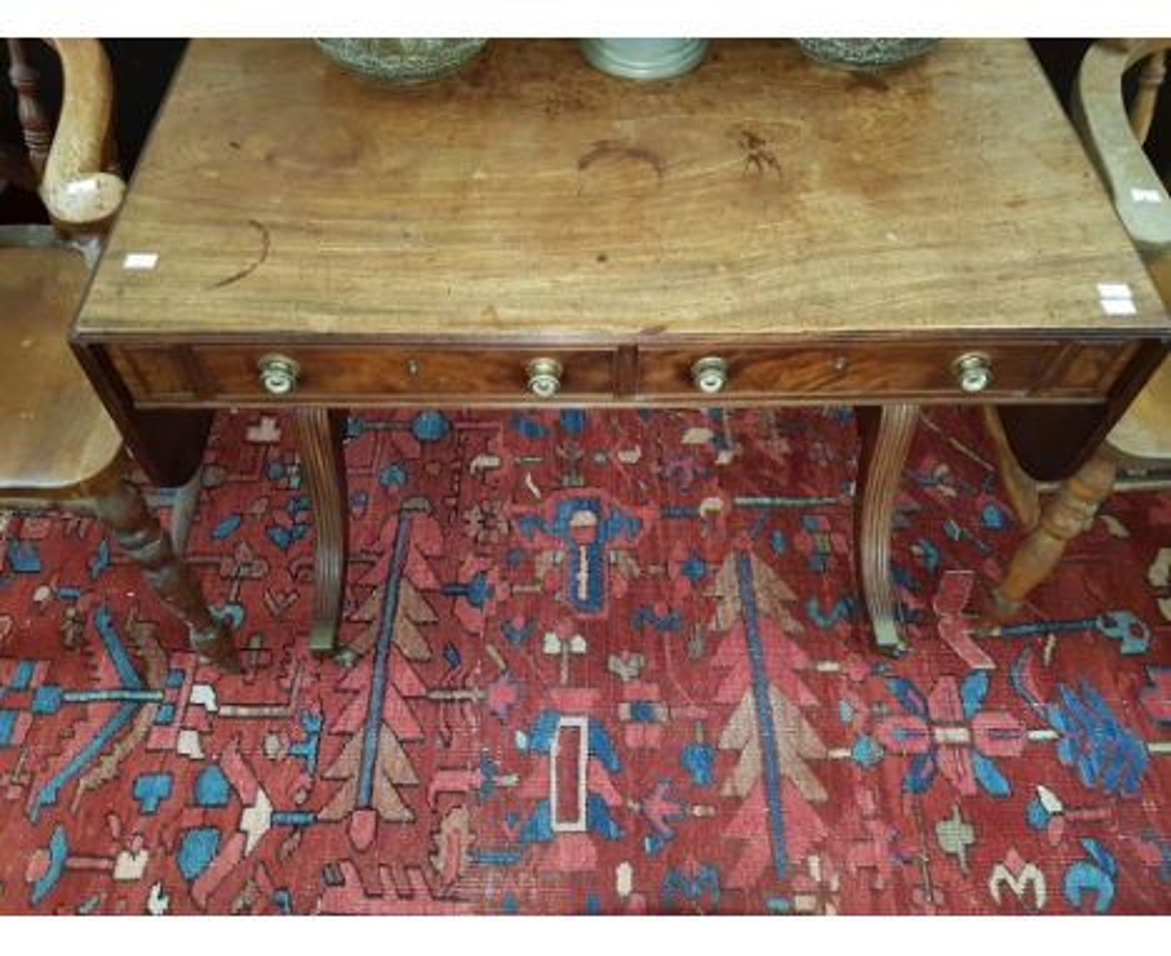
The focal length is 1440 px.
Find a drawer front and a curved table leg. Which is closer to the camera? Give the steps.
Drawer front: at (606, 371), depth ≈ 133.8 cm
Curved table leg: at (879, 514), depth ≈ 173.1 cm
Compare the depths: 133.8 < 173.1
Closer: drawer front
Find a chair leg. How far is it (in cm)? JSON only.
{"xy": [163, 569], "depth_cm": 154.4}
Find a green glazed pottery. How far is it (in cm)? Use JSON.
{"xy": [401, 56], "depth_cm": 145.2}
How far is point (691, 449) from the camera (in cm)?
196.4
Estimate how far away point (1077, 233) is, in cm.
134.6
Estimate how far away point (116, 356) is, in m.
1.320
